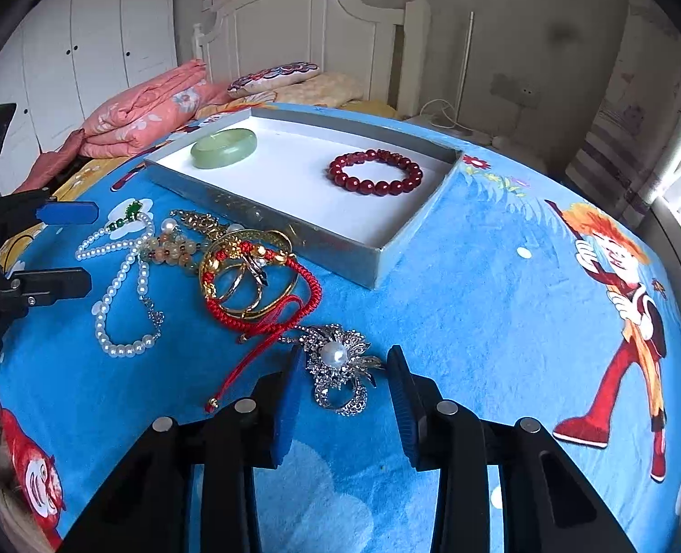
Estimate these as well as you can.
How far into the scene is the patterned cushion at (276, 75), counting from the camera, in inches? Somewhere near 31.6 inches.
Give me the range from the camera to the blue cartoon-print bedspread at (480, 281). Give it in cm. The depth is 16.5 centimeters.
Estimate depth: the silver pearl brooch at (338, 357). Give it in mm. Maybe 123 millimeters.
